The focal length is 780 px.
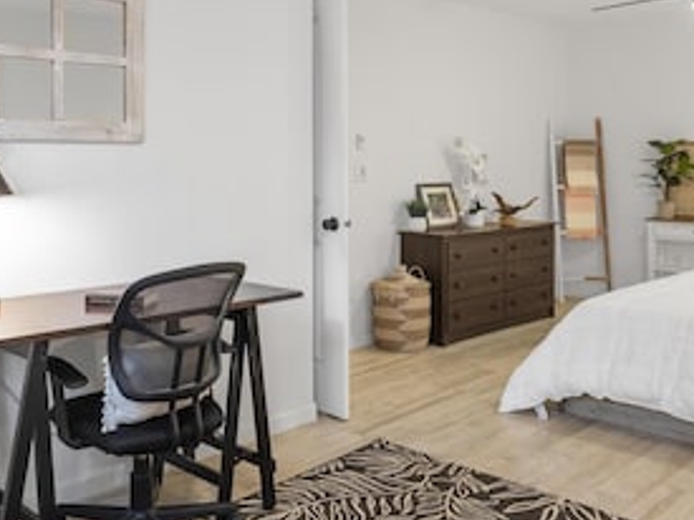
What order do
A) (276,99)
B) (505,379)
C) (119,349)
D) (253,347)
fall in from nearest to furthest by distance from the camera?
1. (119,349)
2. (253,347)
3. (276,99)
4. (505,379)

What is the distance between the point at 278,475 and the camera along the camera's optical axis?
10.8 ft

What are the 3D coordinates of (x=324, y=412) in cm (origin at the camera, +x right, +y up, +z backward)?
(-13, -74, -399)

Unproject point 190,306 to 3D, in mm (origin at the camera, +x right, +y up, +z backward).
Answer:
(-471, -134, -2327)

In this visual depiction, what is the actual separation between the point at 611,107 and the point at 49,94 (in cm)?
549

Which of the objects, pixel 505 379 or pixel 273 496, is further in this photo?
pixel 505 379

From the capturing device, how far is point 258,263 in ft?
11.7

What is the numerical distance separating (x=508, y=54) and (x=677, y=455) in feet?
12.4

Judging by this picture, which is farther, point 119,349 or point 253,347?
point 253,347

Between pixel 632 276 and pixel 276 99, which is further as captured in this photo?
pixel 632 276

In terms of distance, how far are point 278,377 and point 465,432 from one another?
0.90 m

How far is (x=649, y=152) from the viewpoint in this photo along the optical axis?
269 inches

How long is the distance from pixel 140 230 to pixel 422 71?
3.21 m

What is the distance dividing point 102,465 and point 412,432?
1440mm

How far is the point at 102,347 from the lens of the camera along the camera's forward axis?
298 centimetres

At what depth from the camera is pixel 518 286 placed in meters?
6.00

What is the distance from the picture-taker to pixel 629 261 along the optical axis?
7.01 meters

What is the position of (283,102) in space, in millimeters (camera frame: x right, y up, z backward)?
(-299, 740, -3578)

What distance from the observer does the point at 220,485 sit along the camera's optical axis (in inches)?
116

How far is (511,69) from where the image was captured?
652 centimetres

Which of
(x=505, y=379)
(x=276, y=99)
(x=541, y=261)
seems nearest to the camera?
(x=276, y=99)

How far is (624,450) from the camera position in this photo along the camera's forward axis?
146 inches

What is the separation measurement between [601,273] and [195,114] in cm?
488
